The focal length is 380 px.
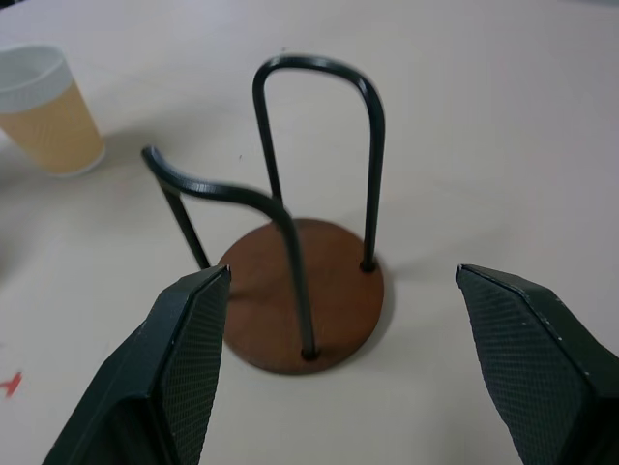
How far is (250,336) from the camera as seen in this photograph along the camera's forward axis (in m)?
0.205

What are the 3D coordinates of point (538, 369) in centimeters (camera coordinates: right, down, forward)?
(4.3, 2.5, 6.9)

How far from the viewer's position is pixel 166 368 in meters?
0.061

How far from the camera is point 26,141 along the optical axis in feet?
0.966

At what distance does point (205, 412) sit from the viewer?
3.04 inches

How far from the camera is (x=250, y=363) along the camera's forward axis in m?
0.198

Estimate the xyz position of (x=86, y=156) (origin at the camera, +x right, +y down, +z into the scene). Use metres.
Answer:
(-0.184, -0.064, 0.319)

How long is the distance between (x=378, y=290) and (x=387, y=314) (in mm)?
15

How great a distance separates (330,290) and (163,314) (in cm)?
15.6

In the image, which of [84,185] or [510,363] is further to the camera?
[84,185]

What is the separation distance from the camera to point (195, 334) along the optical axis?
0.073 meters

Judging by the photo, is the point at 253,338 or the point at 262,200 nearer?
the point at 262,200

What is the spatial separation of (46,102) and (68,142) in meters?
0.036

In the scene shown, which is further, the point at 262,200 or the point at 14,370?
the point at 14,370

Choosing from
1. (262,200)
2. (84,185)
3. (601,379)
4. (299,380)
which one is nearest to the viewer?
(601,379)

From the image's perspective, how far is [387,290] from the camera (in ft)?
0.726

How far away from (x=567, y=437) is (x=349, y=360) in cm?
13.8

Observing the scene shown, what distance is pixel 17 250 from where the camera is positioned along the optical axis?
278 millimetres

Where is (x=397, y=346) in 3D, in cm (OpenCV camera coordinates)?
(4.8, 5.9, 19.6)

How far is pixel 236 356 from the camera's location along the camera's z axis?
20.3 centimetres

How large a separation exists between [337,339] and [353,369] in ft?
0.057

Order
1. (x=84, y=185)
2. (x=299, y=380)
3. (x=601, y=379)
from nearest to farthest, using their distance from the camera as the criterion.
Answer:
(x=601, y=379) < (x=299, y=380) < (x=84, y=185)

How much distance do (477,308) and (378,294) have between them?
0.125 meters
